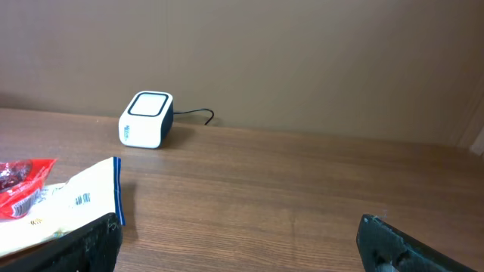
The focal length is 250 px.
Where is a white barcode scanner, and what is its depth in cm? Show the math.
Location: (147, 117)
Endpoints: (121, 116), (172, 122)
Size in pixels = √((172 − 121)² + (122 − 116)²) = 51 px
Physical size ≈ 10.6 cm
Distance from the camera = focal length × physical size / size in pixels = 250 × 10.6 / 51 = 52.0 cm
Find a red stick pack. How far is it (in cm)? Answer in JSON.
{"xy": [24, 174], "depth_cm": 31.4}
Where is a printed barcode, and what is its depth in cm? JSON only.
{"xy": [83, 199], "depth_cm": 30.0}
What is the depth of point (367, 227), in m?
0.088
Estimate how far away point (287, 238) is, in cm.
32.1
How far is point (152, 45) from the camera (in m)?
0.574
